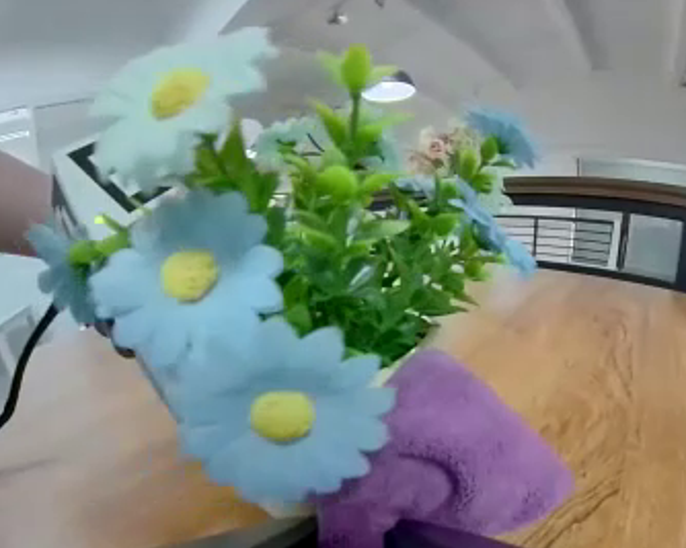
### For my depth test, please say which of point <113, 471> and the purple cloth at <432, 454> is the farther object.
Point <113, 471>, by depth.

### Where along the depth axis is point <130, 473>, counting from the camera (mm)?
About 158 mm from the camera.

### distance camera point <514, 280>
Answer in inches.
The depth is 22.8 in.

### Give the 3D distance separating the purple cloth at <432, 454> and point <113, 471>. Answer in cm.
Straight line: 22.0 cm.

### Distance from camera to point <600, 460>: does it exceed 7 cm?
yes

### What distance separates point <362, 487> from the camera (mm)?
Looks like 81 mm.

